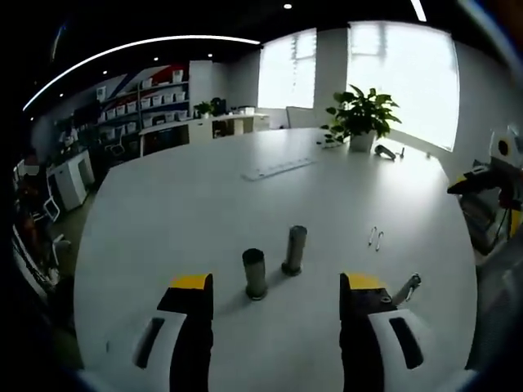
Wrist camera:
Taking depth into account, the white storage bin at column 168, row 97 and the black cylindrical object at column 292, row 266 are 5.08 meters apart.
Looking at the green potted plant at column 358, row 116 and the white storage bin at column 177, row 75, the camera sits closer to the green potted plant.
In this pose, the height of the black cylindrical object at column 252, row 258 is 0.06 meters.
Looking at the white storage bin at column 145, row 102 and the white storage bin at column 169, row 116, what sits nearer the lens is the white storage bin at column 145, row 102.
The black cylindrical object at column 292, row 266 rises 0.06 meters from the table.
